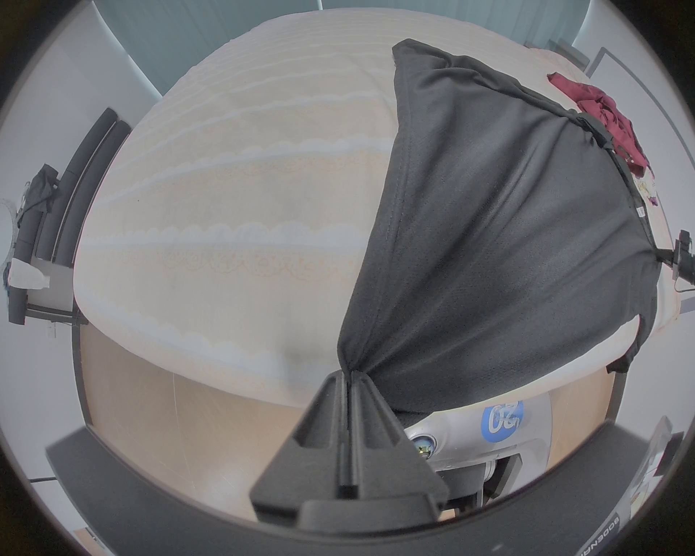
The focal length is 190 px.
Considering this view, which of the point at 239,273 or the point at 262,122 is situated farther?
the point at 262,122

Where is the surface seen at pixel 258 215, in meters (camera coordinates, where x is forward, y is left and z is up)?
(0.117, 0.060, 0.042)

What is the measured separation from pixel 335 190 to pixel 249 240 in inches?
2.57

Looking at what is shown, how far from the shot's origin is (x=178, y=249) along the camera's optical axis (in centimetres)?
11.9

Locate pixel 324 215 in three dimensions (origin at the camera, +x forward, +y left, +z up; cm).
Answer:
(11.3, 1.3, 3.8)

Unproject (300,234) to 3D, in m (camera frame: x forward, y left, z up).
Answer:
(0.112, 0.028, 0.026)

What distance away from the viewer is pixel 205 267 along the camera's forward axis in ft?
0.372

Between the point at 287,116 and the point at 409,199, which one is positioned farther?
the point at 287,116

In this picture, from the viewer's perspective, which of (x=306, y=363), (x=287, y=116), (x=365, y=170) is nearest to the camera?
(x=306, y=363)

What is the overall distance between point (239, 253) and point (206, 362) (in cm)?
7.8

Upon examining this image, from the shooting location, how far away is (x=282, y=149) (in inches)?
5.05

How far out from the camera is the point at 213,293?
0.358 ft

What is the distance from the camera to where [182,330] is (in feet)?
0.344

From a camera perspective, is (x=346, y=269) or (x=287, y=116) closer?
(x=346, y=269)

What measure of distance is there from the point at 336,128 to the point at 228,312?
0.526 feet

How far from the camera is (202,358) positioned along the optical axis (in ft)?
0.334

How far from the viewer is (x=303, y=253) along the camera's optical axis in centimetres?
10.9

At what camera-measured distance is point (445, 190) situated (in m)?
0.103

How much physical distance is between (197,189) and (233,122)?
0.294ft

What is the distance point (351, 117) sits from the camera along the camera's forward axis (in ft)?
0.428

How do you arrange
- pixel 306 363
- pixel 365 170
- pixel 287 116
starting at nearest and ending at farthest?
pixel 306 363, pixel 365 170, pixel 287 116

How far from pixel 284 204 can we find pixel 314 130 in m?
0.076

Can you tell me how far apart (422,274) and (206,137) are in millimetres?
256
